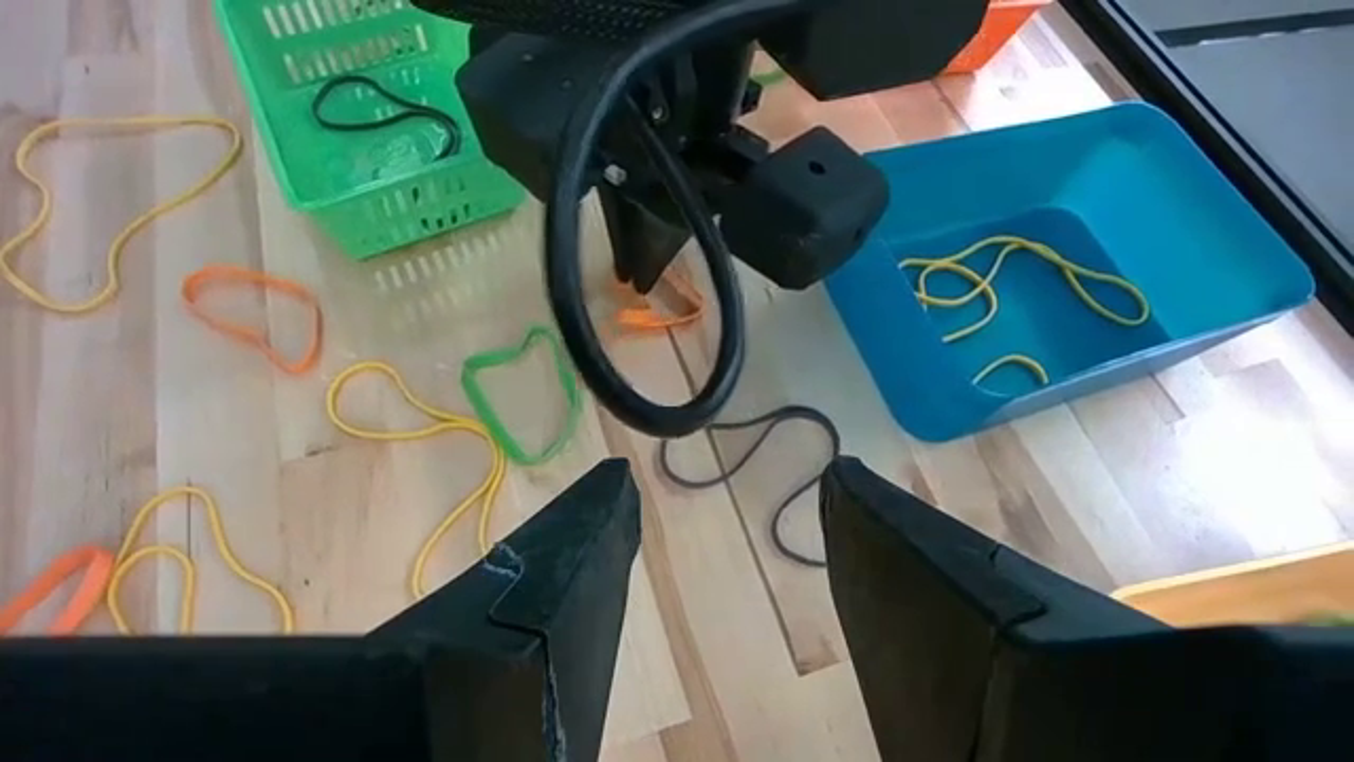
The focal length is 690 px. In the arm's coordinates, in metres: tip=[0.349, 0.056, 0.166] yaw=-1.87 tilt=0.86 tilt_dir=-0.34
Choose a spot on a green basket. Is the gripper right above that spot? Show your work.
Green basket: pixel (388, 197)
Going straight down, the gripper lands at: (675, 645)
Offset right in the image ≈ -0.128 m
Offset up in the image ≈ 0.172 m
Image right, in the arm's axes = (cos(yaw), sin(yaw)) = (cos(-1.87), sin(-1.87)) = (-0.295, -0.956)
Image up, in the arm's axes = (-sin(yaw), cos(yaw)) = (0.956, -0.295)
Move = offset right * image right + offset up * image up = -0.128 * (-0.295, -0.956) + 0.172 * (0.956, -0.295) = (0.202, 0.072) m
Target = tip + move = (0.349, 0.056) + (0.202, 0.072) = (0.551, 0.128) m
Distance to move = sqrt(0.202^2 + 0.072^2) = 0.214 m
Lined up (within 0.02 m)? 0.214 >= 0.02, so no
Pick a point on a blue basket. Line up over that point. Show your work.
Blue basket: pixel (1096, 183)
Going straight down, the gripper lands at: (675, 645)
Offset right in the image ≈ 0.227 m
Offset up in the image ≈ 0.237 m
Image right, in the arm's axes = (cos(yaw), sin(yaw)) = (cos(-1.87), sin(-1.87)) = (-0.295, -0.956)
Image up, in the arm's axes = (-sin(yaw), cos(yaw)) = (0.956, -0.295)
Move = offset right * image right + offset up * image up = 0.227 * (-0.295, -0.956) + 0.237 * (0.956, -0.295) = (0.160, -0.287) m
Target = tip + move = (0.349, 0.056) + (0.160, -0.287) = (0.509, -0.231) m
Distance to move = sqrt(0.160^2 + (-0.287)^2) = 0.329 m
Lined up before moving (within 0.02 m)? 0.329 >= 0.02, so no
